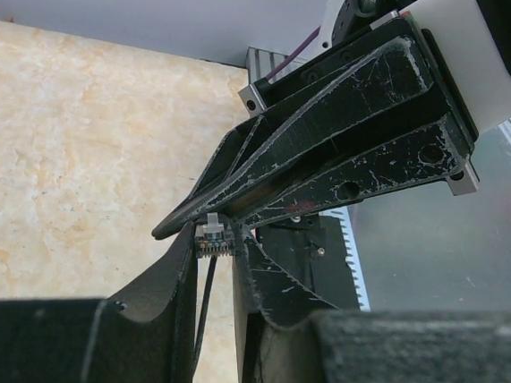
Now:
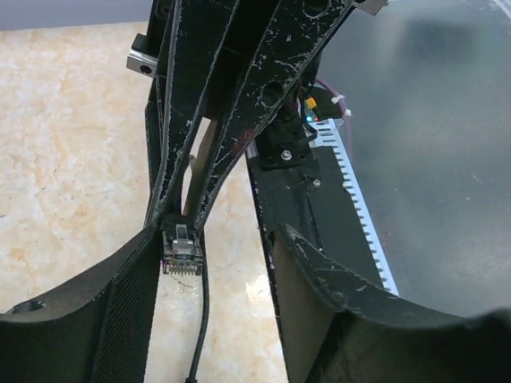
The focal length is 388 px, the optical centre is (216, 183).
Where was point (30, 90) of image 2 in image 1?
[51, 91]
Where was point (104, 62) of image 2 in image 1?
[130, 83]
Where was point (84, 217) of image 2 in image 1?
[81, 232]
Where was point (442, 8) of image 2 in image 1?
hidden
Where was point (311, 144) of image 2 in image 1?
[321, 212]
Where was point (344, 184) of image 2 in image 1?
[347, 259]
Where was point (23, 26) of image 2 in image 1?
[55, 29]
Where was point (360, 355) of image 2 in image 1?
on the gripper
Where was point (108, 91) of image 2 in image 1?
[130, 112]
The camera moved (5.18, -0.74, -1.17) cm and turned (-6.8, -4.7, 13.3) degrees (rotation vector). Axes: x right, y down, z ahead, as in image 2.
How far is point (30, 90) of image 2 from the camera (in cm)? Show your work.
Match in image 1: (51, 91)
Lens distortion: small
With the camera's turn undone = (51, 91) rotated by (6.8, 4.7, -13.3) degrees = (61, 82)
Disparity in x = 61 - 30 = 31 px
Pixels from centre = 61 - 216 = -155 px
Depth = (focal length * move right - pixels from centre * move ahead) / disparity = (388 * 5.18 - (-155) * (-1.17)) / 31 = (2009.84 - 181.35) / 31 = 1828.49 / 31 = 59.0 cm
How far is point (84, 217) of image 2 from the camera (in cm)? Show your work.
Match in image 1: (81, 232)
Lens distortion: small
With the camera's turn undone = (81, 232) rotated by (6.8, 4.7, -13.3) degrees = (126, 210)
Disparity in x = 126 - 84 = 42 px
Pixels from centre = 126 - 216 = -90 px
Depth = (focal length * move right - pixels from centre * move ahead) / disparity = (388 * 5.18 - (-90) * (-1.17)) / 42 = (2009.84 - 105.3) / 42 = 1904.54 / 42 = 45.3 cm
